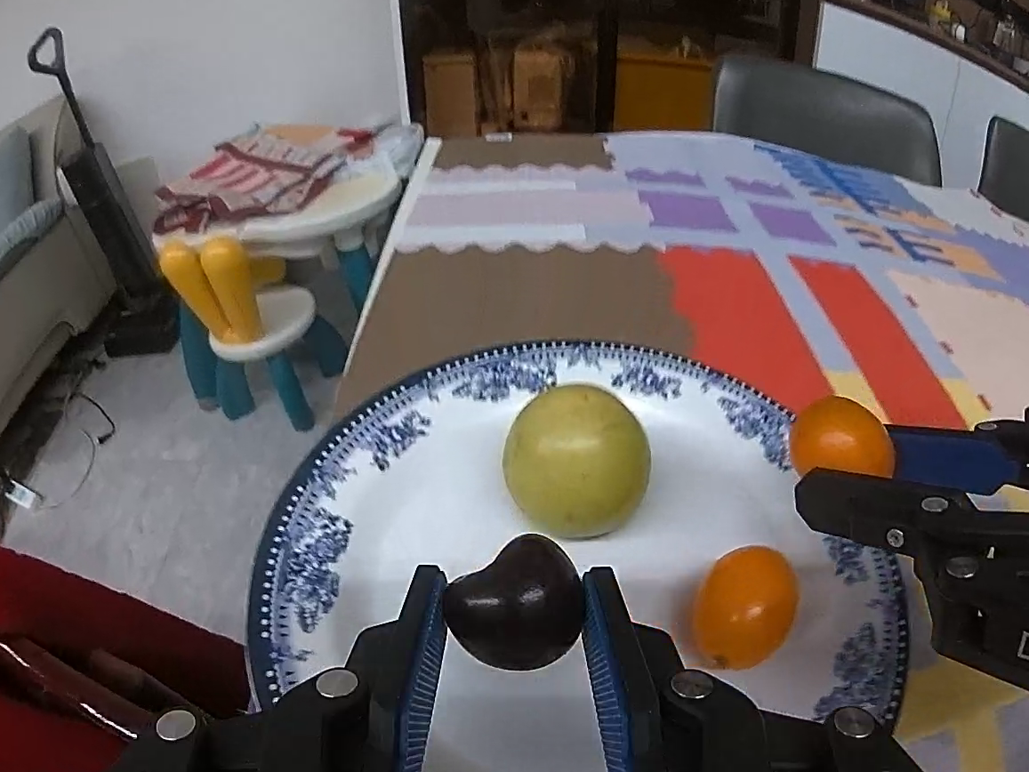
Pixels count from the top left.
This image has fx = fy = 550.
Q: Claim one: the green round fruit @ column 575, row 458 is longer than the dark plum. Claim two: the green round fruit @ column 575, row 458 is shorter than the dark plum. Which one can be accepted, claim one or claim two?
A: Claim one
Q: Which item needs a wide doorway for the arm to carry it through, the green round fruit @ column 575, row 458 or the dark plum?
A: The green round fruit
